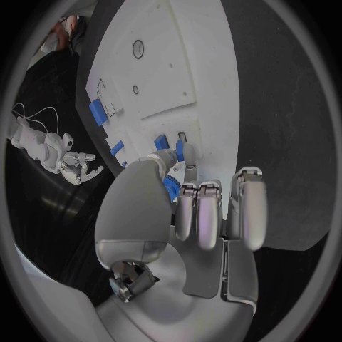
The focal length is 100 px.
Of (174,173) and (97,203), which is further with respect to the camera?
(97,203)

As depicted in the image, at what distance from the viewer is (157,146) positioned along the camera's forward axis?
0.15 metres

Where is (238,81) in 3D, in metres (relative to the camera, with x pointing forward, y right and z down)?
(0.067, 0.066, -0.072)

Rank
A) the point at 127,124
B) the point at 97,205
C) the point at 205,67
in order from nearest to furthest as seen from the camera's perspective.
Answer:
the point at 205,67, the point at 127,124, the point at 97,205

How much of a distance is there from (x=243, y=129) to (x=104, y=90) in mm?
251

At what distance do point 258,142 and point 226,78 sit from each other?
75mm

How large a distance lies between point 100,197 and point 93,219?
0.29 m

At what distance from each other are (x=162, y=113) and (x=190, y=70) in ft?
0.22

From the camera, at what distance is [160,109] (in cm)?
12.7

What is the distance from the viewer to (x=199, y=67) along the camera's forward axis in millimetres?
78

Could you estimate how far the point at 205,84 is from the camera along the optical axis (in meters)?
0.09

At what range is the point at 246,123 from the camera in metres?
0.09

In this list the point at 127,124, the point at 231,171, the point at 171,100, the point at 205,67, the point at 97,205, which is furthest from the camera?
the point at 97,205

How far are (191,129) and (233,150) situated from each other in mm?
61

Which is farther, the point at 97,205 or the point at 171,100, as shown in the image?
the point at 97,205

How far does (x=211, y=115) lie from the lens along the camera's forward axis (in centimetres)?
10.5

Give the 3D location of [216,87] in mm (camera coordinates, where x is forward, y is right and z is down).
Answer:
(83, 47, -72)

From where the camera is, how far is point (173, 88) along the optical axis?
0.329 ft

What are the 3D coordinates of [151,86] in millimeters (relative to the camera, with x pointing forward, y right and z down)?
(110, -29, -92)

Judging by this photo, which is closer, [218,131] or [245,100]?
[245,100]

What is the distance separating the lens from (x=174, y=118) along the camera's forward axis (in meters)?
0.13

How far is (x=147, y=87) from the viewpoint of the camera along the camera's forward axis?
115 millimetres

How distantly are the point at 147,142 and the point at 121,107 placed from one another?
0.277 ft
